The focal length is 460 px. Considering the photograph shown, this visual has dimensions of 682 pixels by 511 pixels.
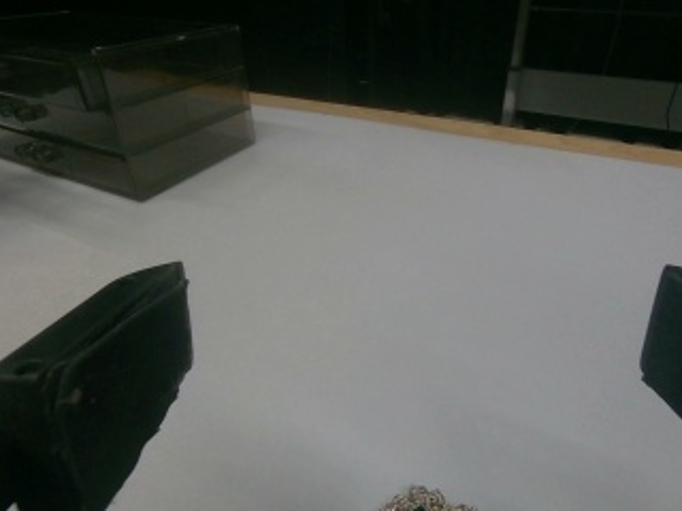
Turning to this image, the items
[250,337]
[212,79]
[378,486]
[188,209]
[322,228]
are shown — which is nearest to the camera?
[378,486]

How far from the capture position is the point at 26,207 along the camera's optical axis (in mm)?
354

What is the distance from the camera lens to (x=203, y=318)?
0.798ft

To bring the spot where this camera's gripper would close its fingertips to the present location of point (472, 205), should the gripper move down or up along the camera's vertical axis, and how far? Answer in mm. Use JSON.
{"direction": "up", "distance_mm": 42}

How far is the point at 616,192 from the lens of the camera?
0.34 m

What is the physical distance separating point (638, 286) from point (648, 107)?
1573 millimetres

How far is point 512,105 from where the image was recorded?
163.3cm

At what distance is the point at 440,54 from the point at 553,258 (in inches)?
65.90

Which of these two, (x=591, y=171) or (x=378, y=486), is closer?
(x=378, y=486)

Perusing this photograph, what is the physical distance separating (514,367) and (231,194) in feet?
0.79

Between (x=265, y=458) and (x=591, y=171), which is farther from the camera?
(x=591, y=171)

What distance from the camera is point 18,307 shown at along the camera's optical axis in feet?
0.85

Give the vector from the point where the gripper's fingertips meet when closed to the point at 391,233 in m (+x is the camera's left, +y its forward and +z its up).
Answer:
(-0.018, 0.191, 0.021)

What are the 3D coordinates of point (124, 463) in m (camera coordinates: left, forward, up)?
(0.033, 0.072, -0.032)

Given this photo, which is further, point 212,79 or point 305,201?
point 212,79

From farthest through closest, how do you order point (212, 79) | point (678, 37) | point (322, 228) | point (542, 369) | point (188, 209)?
point (678, 37)
point (212, 79)
point (188, 209)
point (322, 228)
point (542, 369)

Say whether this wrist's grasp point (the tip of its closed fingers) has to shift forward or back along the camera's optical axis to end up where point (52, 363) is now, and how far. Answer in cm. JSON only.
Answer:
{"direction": "back", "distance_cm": 5.2}

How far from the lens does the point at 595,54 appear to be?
1524 millimetres

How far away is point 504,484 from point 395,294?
11.2 centimetres

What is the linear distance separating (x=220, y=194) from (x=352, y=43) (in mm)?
1456

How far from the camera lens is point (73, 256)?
29.7cm

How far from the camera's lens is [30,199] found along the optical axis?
1.195 feet

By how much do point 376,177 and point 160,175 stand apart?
165 mm

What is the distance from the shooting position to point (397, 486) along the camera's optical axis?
165 millimetres

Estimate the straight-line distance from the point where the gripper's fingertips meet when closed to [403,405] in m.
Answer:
0.10

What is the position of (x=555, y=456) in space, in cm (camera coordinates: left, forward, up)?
(-8.1, 17.0, -7.6)

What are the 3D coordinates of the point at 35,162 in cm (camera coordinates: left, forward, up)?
(25.6, 40.1, 7.8)
